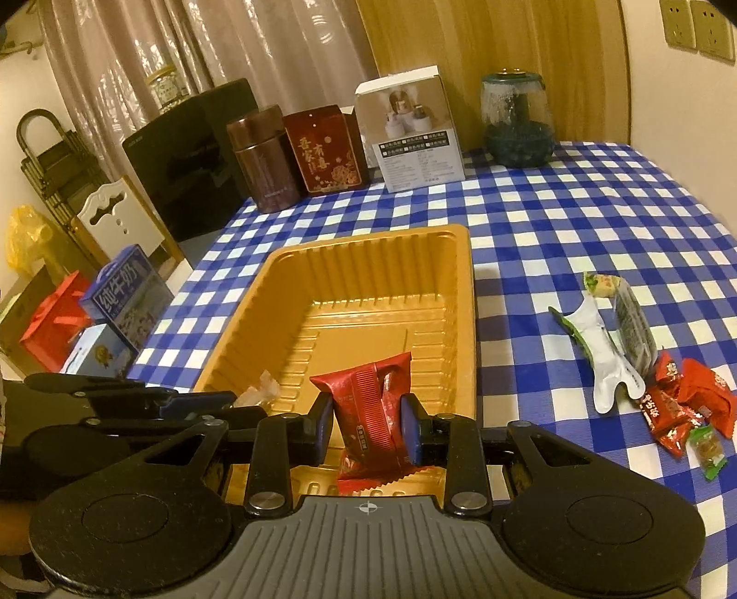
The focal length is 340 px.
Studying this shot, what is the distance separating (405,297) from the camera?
1.177 ft

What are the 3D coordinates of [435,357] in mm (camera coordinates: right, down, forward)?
(59, 33, 294)

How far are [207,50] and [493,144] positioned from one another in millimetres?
1422

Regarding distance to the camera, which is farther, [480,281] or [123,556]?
[480,281]

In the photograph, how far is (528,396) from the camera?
0.789ft

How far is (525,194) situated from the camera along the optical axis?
443mm

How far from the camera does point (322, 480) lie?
23.9cm

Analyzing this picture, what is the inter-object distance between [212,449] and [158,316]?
980mm

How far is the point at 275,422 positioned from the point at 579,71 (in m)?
0.738

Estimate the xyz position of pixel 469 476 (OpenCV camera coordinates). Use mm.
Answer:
(22, 33, 65)

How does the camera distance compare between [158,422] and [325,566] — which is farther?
[158,422]

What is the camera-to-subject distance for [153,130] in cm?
67.5

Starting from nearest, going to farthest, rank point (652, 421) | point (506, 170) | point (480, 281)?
1. point (652, 421)
2. point (480, 281)
3. point (506, 170)

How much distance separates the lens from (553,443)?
0.245 feet

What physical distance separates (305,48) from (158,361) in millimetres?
1400

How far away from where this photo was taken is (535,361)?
260 mm

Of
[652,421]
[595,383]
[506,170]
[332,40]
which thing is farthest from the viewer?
[332,40]

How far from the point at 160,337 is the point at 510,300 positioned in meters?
0.453

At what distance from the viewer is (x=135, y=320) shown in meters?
0.785

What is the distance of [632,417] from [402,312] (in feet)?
0.779

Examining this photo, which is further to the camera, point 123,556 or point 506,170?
point 506,170

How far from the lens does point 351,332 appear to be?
344 millimetres

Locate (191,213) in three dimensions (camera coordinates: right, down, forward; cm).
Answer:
(-50.6, -30.5, 86.7)
